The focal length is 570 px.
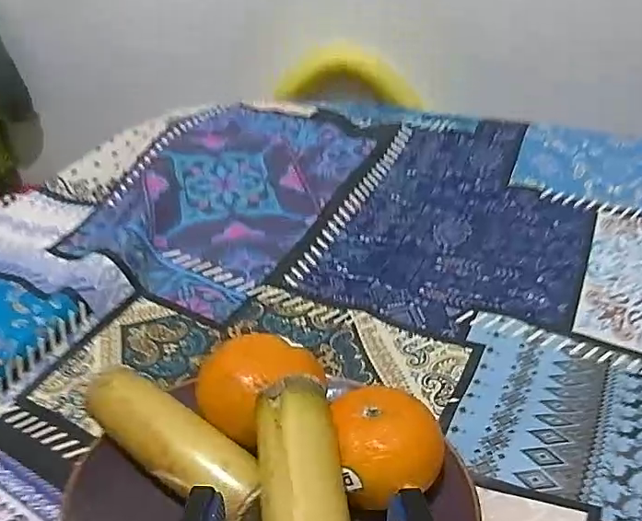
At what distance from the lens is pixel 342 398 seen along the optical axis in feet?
0.873

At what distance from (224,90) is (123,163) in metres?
0.894

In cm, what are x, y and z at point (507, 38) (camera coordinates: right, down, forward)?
(40.7, -50.8, 115.5)

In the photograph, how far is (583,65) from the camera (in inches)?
44.67

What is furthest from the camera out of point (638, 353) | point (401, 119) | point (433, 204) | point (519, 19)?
point (519, 19)

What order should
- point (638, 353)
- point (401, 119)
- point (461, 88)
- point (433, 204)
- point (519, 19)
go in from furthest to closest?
point (461, 88), point (519, 19), point (401, 119), point (433, 204), point (638, 353)

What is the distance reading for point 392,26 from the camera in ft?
3.961

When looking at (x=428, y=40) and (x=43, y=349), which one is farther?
(x=428, y=40)

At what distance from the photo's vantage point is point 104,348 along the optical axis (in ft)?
1.202

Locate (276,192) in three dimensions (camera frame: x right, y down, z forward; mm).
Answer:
(-39, -62, 511)

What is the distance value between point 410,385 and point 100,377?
0.589 feet

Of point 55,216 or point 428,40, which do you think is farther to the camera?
point 428,40

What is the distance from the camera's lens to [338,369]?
1.149ft

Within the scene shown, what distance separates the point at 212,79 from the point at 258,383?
1.236 metres

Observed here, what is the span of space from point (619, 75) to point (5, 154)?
5.449ft

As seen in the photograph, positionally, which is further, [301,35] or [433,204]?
[301,35]

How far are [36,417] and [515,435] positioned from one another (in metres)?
0.284

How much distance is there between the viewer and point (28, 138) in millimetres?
1549

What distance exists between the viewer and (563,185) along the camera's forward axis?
1.537 feet

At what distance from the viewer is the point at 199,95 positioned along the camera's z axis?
54.76 inches

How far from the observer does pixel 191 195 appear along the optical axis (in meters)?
0.494

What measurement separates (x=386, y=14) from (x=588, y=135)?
0.814m

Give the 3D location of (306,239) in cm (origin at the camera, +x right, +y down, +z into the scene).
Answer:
(-1.2, -1.7, 46.4)
